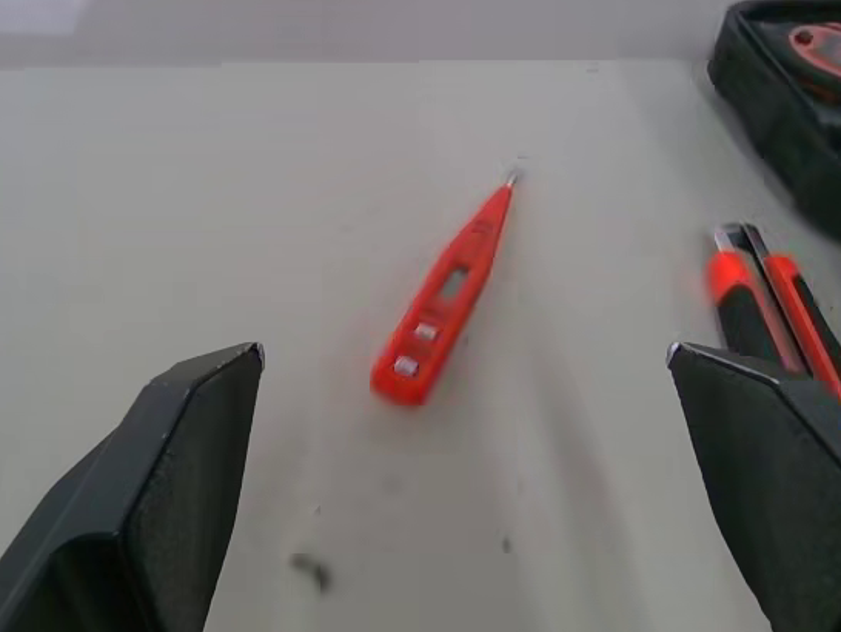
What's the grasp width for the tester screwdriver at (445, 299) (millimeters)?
It's about 18mm across.
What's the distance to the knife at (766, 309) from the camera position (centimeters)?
Somewhere near 19.7cm.
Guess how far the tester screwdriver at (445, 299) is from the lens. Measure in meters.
0.195m, roughly.
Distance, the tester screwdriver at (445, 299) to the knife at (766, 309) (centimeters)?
It comes to 10.4cm.
